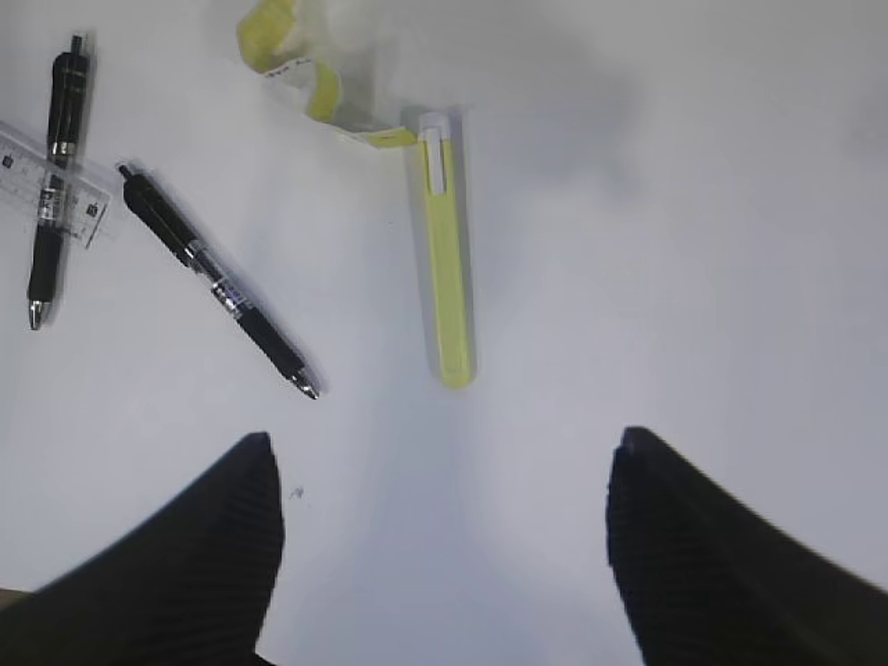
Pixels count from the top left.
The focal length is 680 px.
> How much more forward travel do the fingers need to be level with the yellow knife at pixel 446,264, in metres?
0.196 m
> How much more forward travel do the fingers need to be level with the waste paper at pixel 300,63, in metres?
0.232 m
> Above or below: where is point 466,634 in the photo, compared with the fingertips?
below
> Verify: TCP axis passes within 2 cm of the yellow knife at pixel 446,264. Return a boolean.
false
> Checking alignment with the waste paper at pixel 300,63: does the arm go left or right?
left
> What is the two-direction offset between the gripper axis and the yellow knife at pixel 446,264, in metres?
0.006 m to the right, 0.040 m down
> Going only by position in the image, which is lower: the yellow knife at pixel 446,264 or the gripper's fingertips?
the gripper's fingertips
